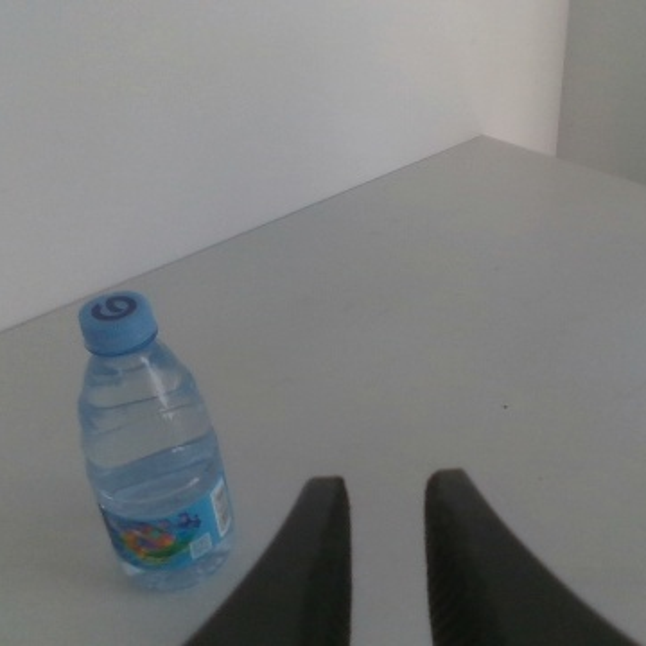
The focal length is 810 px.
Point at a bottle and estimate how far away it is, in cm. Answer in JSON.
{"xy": [153, 465], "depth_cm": 39.7}
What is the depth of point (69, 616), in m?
0.43
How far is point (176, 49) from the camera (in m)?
0.66
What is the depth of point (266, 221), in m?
0.80
